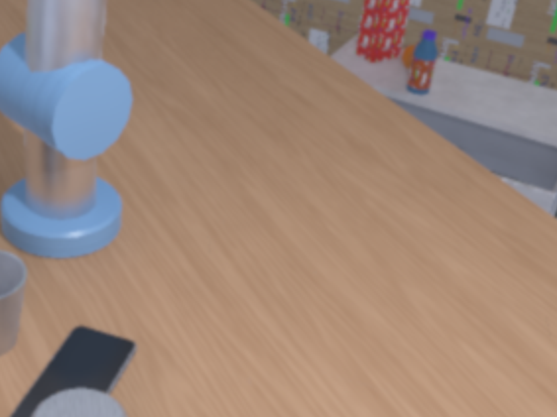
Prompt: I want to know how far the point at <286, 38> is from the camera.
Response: I'd say 1.61 metres.

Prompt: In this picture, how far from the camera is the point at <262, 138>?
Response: I'd estimate 1.30 metres.

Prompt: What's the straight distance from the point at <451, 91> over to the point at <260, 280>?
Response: Around 1.35 metres, point to point.

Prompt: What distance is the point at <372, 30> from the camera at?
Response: The depth is 2.31 metres.

